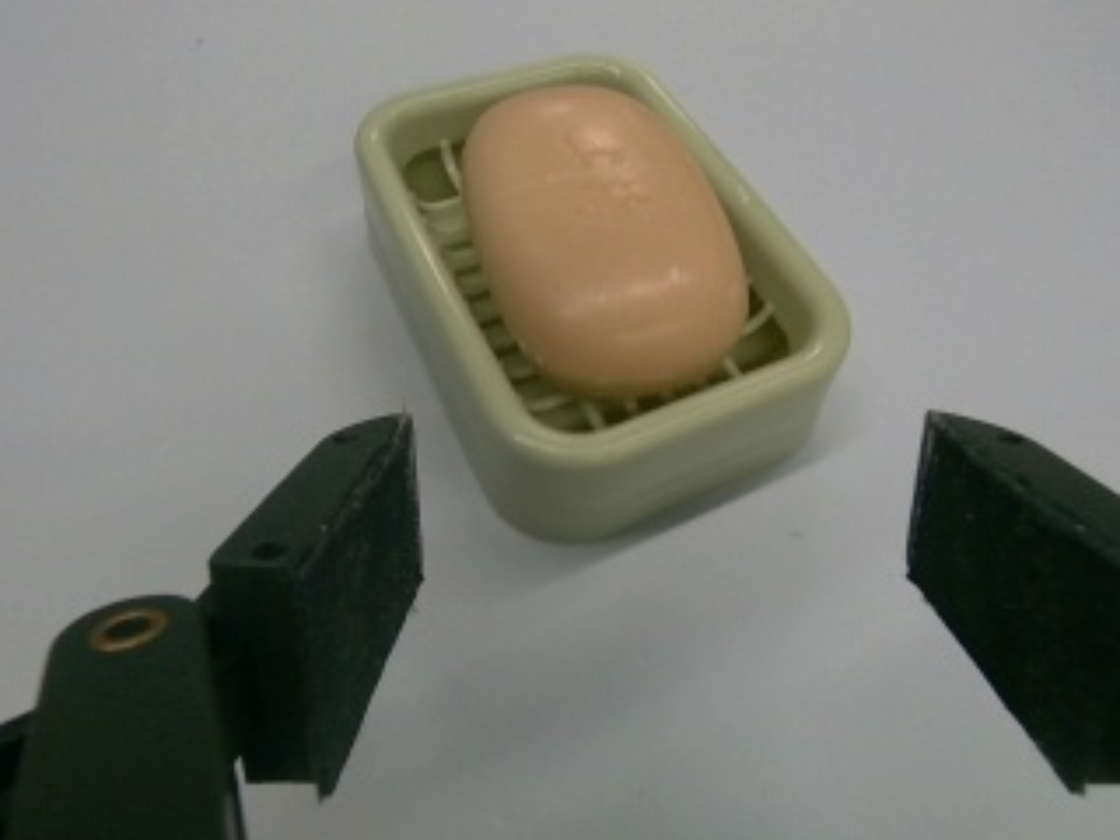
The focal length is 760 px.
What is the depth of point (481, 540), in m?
0.168
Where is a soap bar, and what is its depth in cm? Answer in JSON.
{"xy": [603, 236], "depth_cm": 16.1}
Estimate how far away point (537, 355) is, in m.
0.161
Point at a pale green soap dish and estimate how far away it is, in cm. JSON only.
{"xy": [582, 463], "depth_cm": 14.5}
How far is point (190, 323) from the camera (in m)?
0.195
